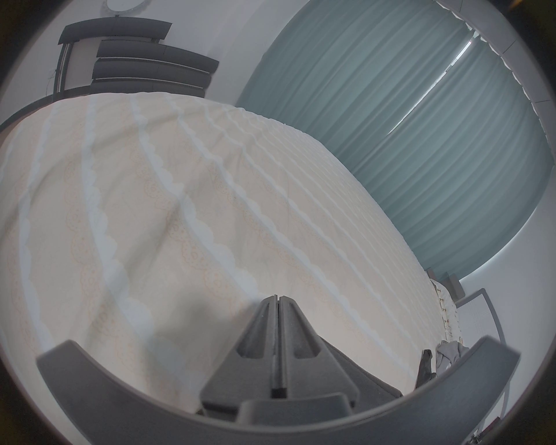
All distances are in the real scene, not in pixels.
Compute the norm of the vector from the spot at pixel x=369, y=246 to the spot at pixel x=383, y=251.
4.6 in
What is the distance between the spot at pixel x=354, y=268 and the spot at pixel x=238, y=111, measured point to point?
19.9 in
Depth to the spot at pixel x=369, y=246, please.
13.1 in
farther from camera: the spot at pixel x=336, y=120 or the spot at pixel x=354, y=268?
the spot at pixel x=336, y=120
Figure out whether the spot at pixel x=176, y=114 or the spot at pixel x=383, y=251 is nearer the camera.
the spot at pixel x=176, y=114
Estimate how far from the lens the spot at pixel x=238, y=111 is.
15.1 in
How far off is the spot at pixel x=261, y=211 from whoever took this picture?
7.3 in
